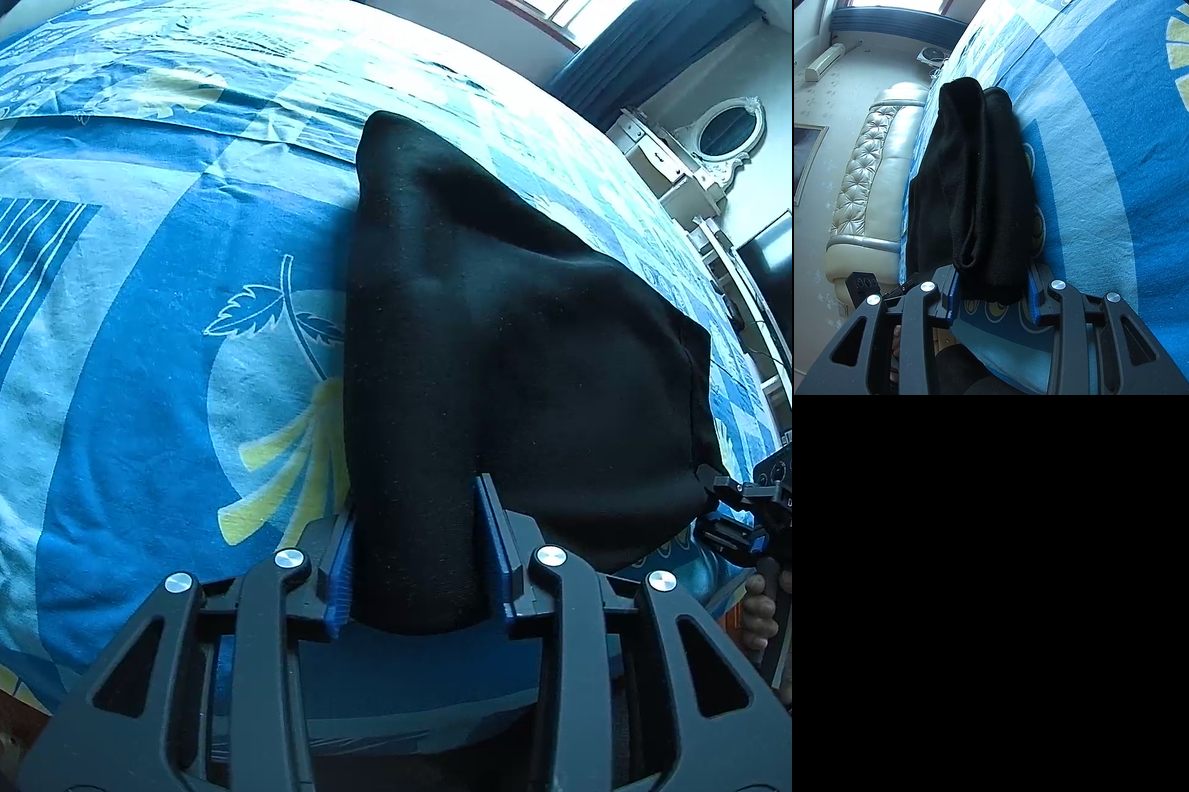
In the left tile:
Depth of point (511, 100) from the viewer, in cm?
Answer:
59.5
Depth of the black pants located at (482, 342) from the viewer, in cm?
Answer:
12.5
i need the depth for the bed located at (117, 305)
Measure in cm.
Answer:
11.7
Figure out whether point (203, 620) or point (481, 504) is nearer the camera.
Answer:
point (203, 620)
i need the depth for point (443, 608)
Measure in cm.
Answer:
8.5
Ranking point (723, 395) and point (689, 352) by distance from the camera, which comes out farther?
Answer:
point (723, 395)
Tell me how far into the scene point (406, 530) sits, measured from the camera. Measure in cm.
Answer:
9.0
